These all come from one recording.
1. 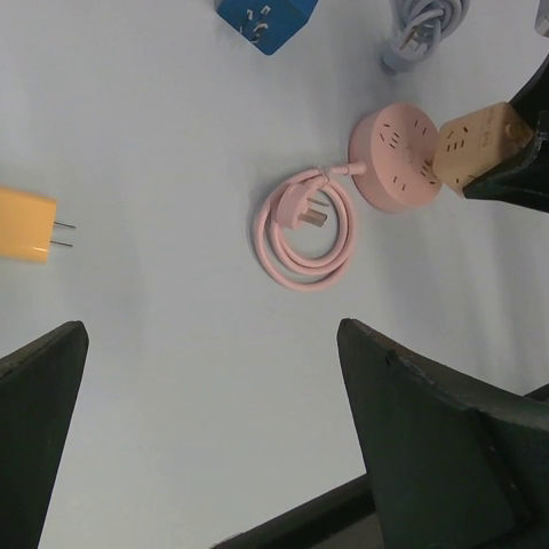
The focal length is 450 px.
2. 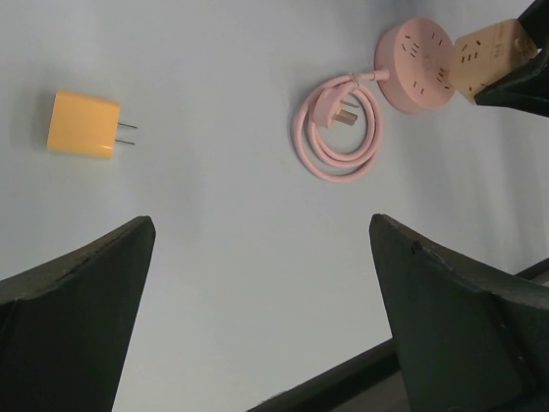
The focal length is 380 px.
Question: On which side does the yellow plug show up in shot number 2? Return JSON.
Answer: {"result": "right"}

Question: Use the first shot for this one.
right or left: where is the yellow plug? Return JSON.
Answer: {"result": "right"}

